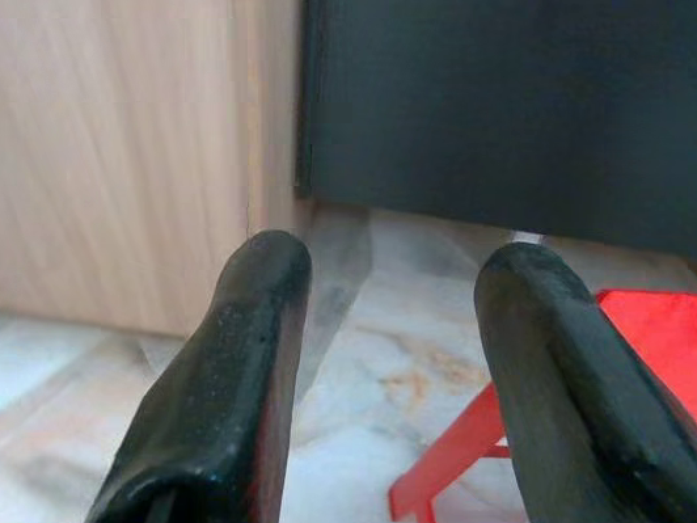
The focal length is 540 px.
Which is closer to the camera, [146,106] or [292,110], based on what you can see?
[146,106]

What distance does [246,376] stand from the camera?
62mm

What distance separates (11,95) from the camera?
46.6 centimetres

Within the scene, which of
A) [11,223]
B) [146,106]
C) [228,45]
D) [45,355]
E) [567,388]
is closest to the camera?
[567,388]

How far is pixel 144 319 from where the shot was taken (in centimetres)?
68.6

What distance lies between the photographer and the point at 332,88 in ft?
1.989

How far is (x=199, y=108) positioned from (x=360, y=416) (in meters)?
0.481

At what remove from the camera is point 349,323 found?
2.826 feet

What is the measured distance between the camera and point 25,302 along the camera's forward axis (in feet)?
2.262

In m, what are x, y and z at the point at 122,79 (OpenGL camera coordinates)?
(-0.189, 0.153, -0.442)

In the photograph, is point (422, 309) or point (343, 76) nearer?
point (343, 76)

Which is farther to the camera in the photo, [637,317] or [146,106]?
[146,106]

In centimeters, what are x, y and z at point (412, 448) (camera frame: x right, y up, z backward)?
(8.7, -25.4, -72.6)

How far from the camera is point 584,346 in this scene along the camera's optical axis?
6.8cm

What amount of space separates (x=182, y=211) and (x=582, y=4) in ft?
1.478

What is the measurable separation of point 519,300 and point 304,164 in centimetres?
62.0

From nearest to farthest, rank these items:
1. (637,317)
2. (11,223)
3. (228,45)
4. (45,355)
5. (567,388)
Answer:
(567,388) → (637,317) → (228,45) → (11,223) → (45,355)

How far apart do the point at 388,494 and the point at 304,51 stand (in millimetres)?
547

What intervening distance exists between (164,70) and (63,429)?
505mm

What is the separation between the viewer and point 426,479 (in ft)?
1.875

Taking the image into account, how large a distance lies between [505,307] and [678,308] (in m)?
0.320

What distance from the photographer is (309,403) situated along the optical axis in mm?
757

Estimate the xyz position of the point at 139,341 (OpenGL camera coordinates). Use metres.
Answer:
(-0.310, -0.118, -0.796)
